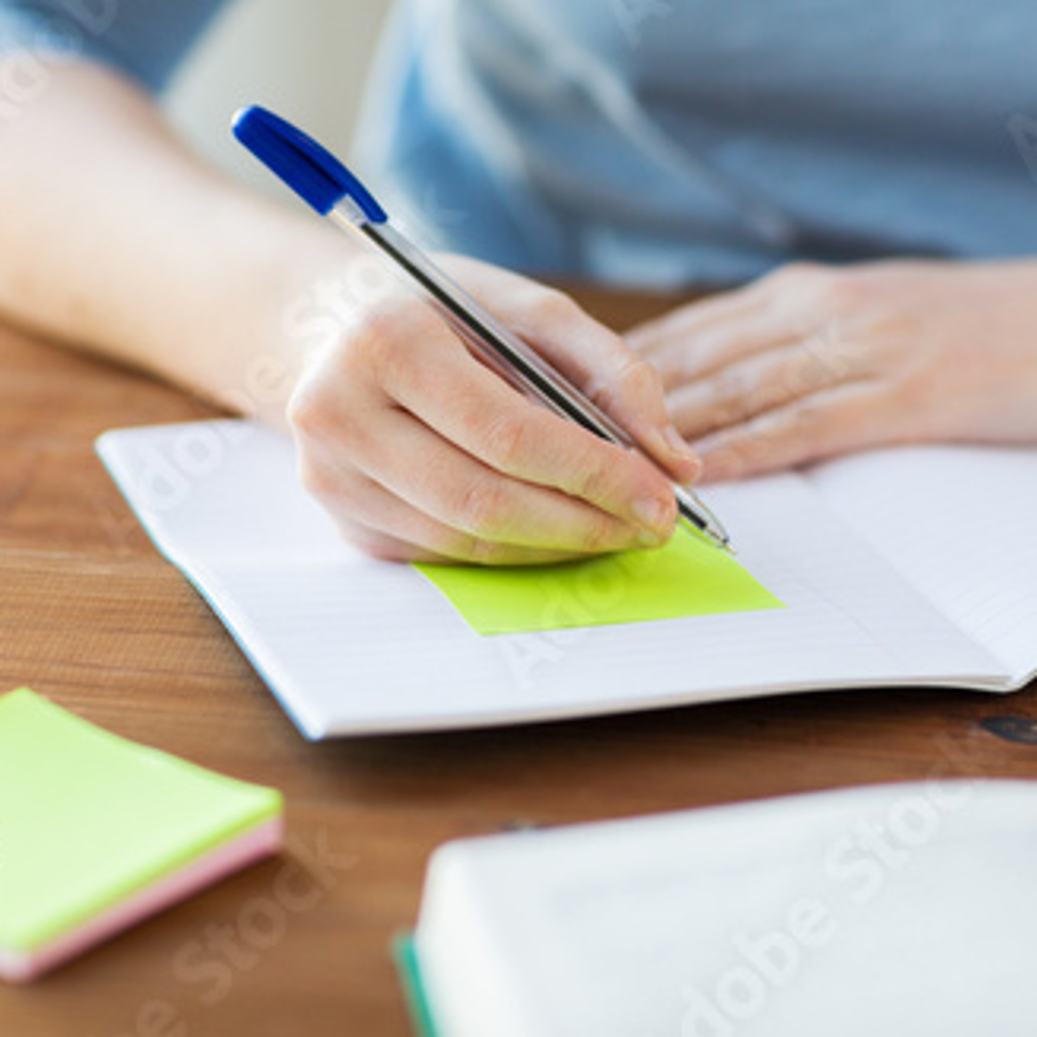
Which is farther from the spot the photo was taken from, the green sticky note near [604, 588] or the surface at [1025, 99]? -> That's the surface at [1025, 99].
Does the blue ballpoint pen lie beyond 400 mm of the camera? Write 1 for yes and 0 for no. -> 1
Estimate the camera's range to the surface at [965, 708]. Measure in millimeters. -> It's about 565 mm away.
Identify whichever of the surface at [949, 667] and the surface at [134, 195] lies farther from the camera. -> The surface at [134, 195] is the more distant one.
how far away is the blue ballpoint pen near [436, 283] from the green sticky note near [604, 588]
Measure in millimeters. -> Around 81 mm.
